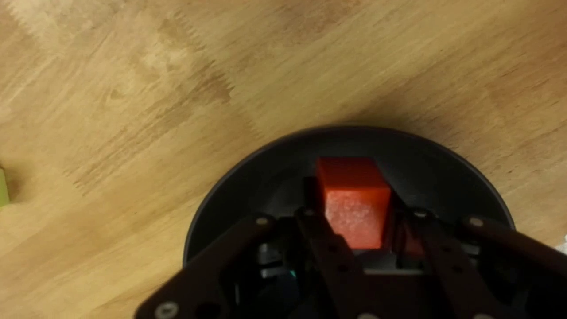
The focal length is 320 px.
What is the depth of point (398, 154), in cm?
20.1
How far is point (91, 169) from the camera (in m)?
0.22
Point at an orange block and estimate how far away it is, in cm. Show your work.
Location: (355, 187)
Opposite edges: (324, 203), (388, 203)
Size in the image = 388 − 324 = 64 px
True size ≈ 2.8 cm
Depth = focal length × true size ÷ size in the image = 320 × 2.8 ÷ 64 = 14.0 cm
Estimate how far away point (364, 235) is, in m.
0.15
